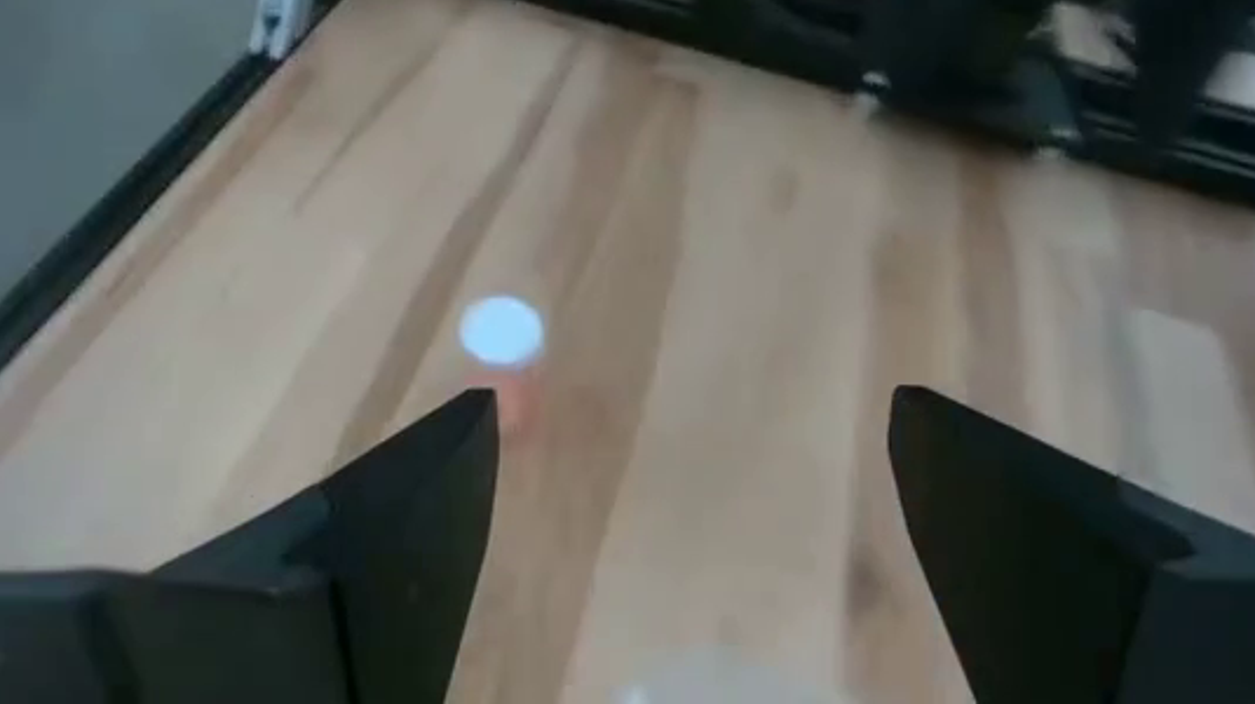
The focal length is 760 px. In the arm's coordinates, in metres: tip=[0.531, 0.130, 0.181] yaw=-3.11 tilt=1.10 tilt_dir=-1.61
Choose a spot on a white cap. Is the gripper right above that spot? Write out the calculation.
White cap: at (500, 320)
Going straight down, the gripper lands: below the image
Offset right in the image ≈ -0.029 m
Offset up in the image ≈ 0.101 m
Image right, in the arm's axes = (cos(yaw), sin(yaw)) = (cos(-3.11), sin(-3.11)) = (-1.000, -0.032)
Image up, in the arm's axes = (-sin(yaw), cos(yaw)) = (0.032, -1.000)
Move = offset right · image right + offset up · image up = -0.029 · (-1.000, -0.032) + 0.101 · (0.032, -1.000) = (0.032, -0.100) m
New position = tip + move = (0.531, 0.130) + (0.032, -0.100) = (0.563, 0.030) m
Distance to move = √(0.032² + (-0.100)²) = 0.105 m
Lined up (within 0.02 m)? 0.105 ≥ 0.02, so no
